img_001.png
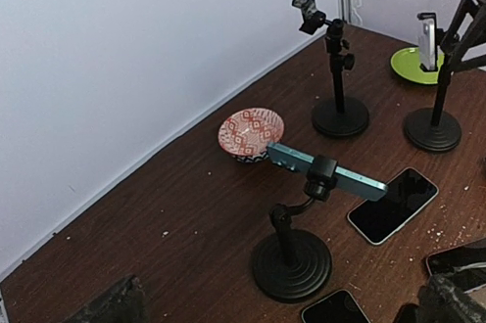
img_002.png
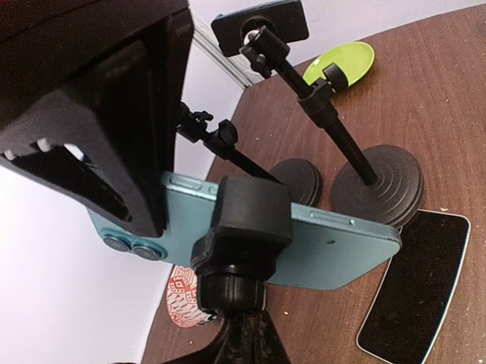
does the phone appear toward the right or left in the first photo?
right
